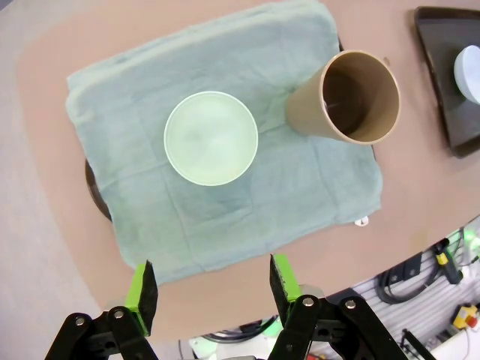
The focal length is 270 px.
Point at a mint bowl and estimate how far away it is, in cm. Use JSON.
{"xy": [210, 139], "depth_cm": 35.5}
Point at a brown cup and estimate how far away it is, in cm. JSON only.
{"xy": [352, 97], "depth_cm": 29.8}
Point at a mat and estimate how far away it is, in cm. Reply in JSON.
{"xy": [248, 195], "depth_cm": 38.6}
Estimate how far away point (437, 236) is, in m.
0.428
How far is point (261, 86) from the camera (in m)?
0.360
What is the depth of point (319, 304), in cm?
9.7
